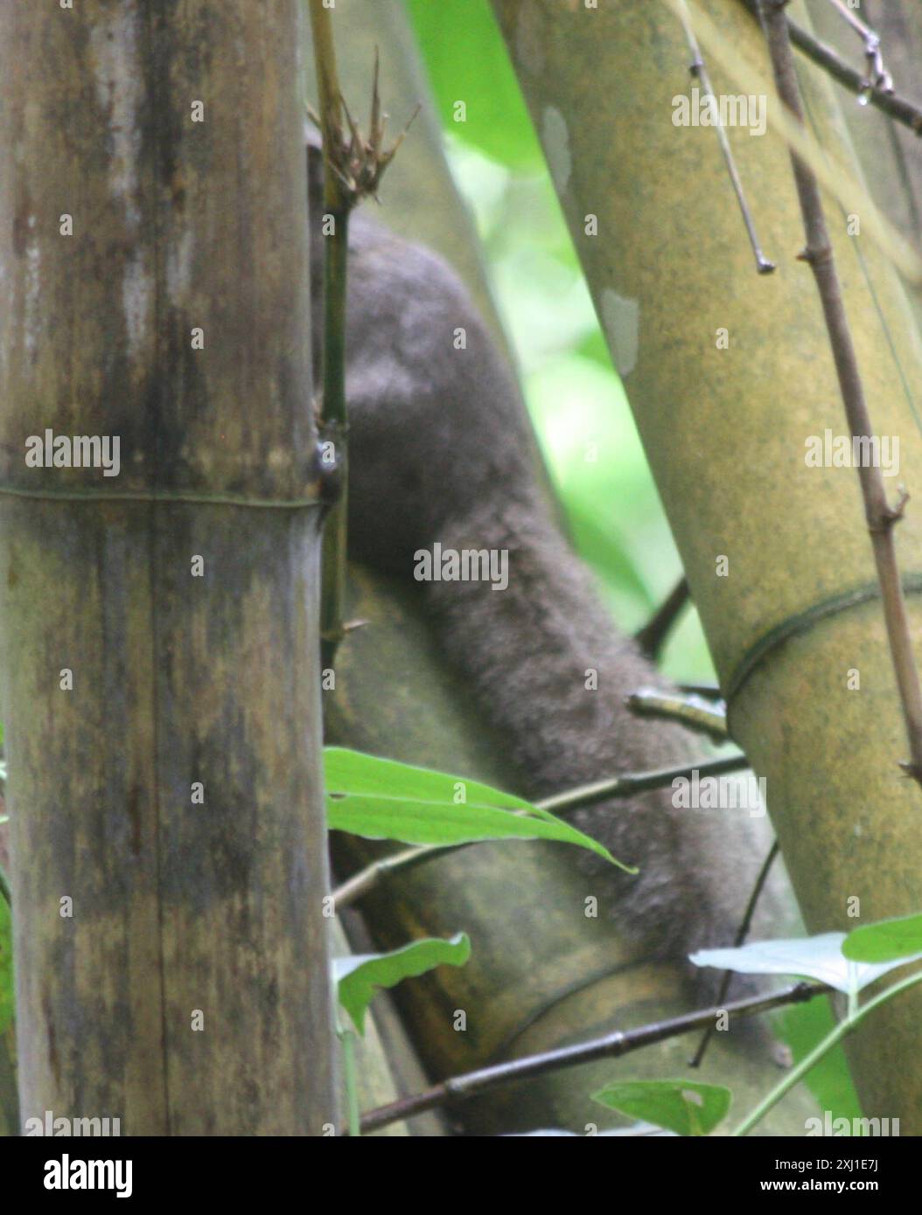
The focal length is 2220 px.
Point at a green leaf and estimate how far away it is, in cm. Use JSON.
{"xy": [433, 806], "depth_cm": 90.8}
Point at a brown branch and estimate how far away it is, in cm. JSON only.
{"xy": [576, 1056], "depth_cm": 103.0}
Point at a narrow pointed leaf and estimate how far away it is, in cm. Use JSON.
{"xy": [669, 1103], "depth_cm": 93.6}
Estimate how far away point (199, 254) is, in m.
0.834
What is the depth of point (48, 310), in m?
0.830
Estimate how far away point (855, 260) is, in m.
1.271
